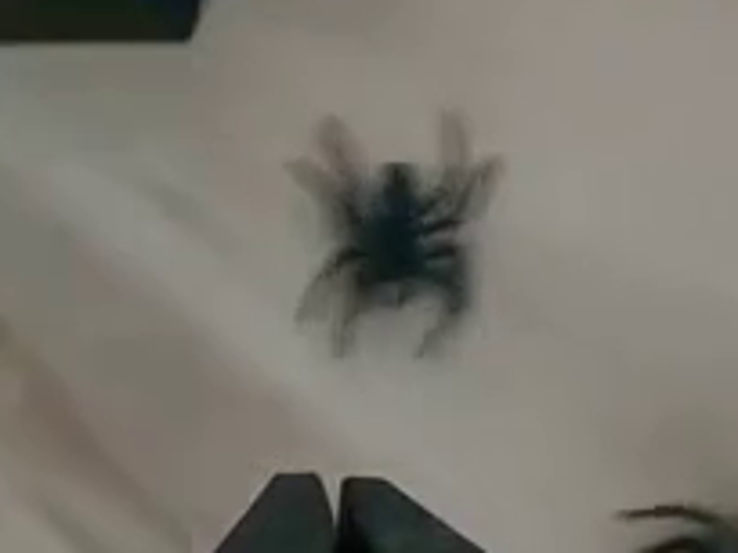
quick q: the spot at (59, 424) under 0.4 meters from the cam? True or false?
True.
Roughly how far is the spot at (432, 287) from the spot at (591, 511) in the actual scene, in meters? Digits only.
0.04
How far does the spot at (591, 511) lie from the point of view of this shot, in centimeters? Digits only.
15
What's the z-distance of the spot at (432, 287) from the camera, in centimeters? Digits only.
16
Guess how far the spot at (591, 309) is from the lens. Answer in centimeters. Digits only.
15
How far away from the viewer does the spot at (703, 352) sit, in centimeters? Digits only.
14
